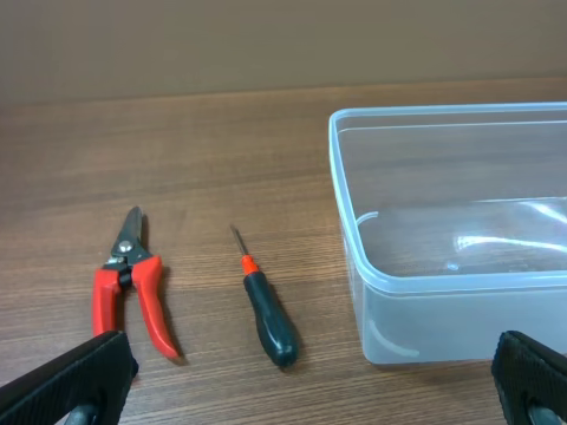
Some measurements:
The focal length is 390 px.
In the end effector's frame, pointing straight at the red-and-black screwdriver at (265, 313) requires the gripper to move down.
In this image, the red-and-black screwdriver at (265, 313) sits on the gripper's left.
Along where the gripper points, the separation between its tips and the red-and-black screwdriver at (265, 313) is 0.13 m.
